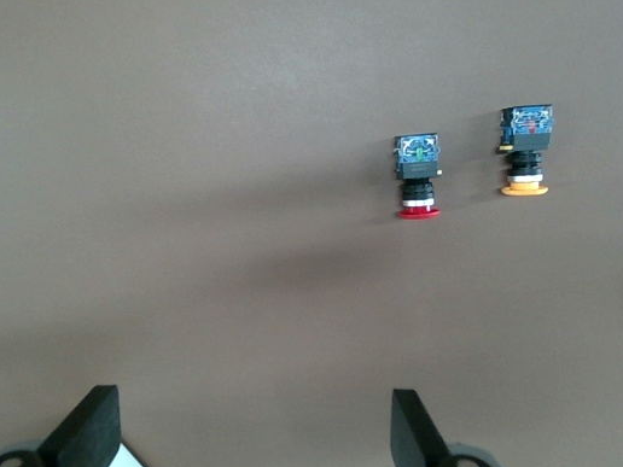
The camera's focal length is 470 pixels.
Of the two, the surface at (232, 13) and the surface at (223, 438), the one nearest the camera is the surface at (232, 13).
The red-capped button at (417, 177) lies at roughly 44.0 centimeters from the camera.
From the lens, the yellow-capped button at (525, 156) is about 43.0 centimeters away.
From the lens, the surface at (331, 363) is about 50.6 centimeters away.
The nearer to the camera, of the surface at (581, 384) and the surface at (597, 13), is the surface at (597, 13).
